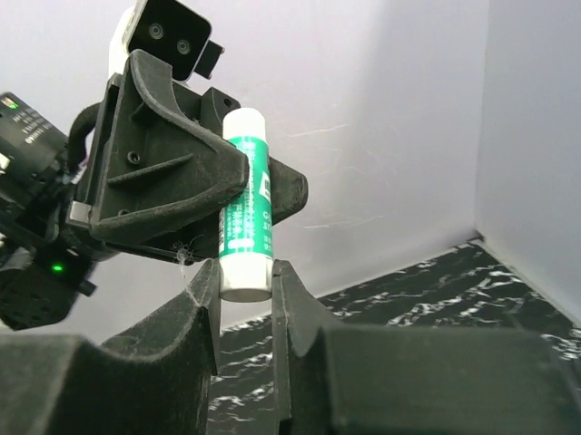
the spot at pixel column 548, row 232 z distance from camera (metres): 0.694
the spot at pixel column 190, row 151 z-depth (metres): 0.156
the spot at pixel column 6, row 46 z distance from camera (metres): 0.497
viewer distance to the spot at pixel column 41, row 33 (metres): 0.501
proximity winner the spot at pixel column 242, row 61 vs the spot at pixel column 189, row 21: spot at pixel column 189, row 21
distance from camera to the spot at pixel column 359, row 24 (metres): 0.609
